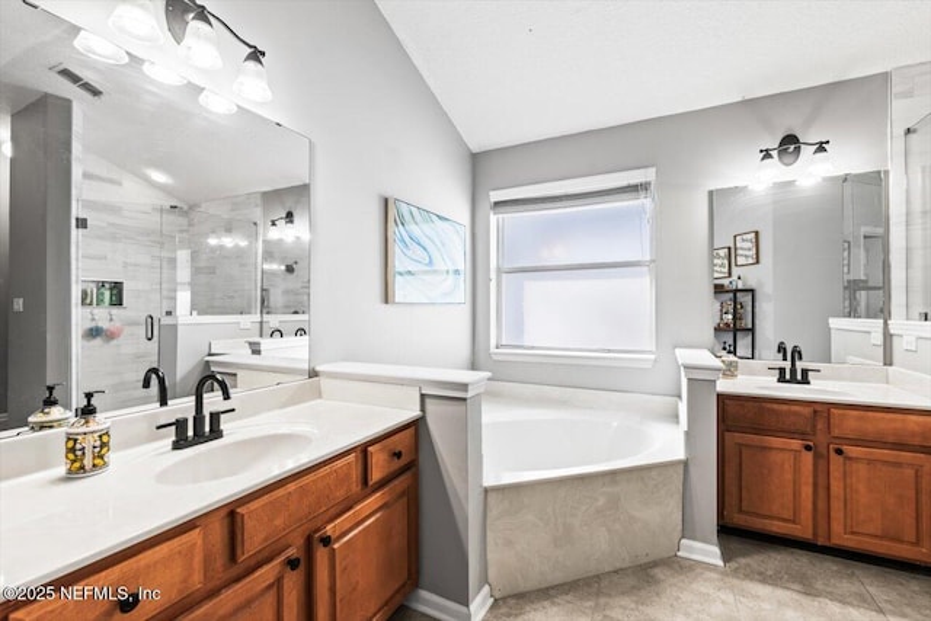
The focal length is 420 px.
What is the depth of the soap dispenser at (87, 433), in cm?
106.6
